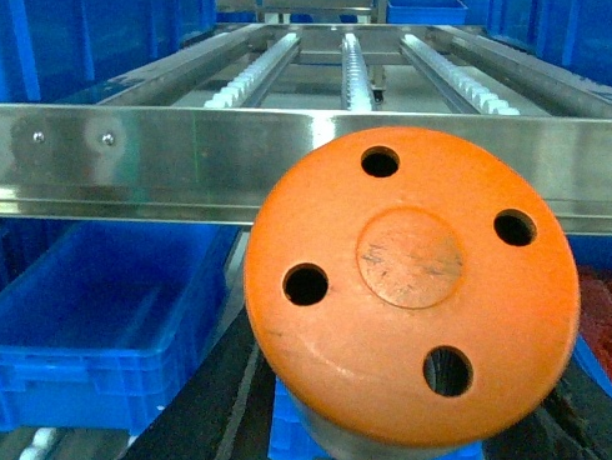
(1) How wide do my fingers need to spread to hold the orange cap?
Solution: 1.7 in
(2) What's the camera's distance to the orange cap?
Solution: 2.5 in
